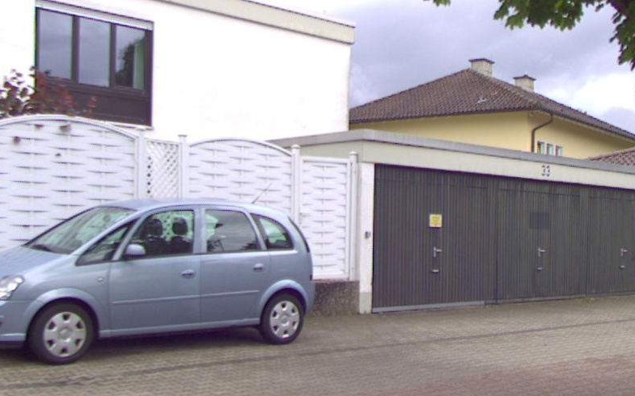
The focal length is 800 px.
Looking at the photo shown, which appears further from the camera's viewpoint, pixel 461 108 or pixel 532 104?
pixel 461 108

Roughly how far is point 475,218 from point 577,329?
3480 mm

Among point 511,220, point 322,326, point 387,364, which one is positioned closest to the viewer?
point 387,364

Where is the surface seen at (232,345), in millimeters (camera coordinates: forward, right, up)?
(8827, -938, -1570)

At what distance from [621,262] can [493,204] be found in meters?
4.71

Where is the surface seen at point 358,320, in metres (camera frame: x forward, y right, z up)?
(11.41, 0.59, -1.69)

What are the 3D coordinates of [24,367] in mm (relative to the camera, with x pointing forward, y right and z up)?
(7370, -2702, -1507)

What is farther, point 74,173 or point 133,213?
point 74,173

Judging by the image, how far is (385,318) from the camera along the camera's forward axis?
1168 cm

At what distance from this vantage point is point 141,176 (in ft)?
33.9

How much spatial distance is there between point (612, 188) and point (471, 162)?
489 cm

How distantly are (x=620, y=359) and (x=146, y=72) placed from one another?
1167cm

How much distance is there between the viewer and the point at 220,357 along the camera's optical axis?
323 inches

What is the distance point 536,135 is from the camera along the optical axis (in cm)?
3236

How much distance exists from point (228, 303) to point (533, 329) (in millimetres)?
4675

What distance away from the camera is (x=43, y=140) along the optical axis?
9.56m

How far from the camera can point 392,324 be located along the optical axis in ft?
36.2

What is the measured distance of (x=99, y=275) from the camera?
7.88 metres

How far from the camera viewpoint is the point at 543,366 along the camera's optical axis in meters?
8.25

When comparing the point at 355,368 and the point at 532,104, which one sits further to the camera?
the point at 532,104

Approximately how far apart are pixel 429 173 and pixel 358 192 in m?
1.68

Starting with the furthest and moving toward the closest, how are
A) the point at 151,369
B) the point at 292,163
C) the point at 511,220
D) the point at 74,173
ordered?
the point at 511,220 > the point at 292,163 > the point at 74,173 > the point at 151,369

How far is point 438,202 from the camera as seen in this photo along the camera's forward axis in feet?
45.3
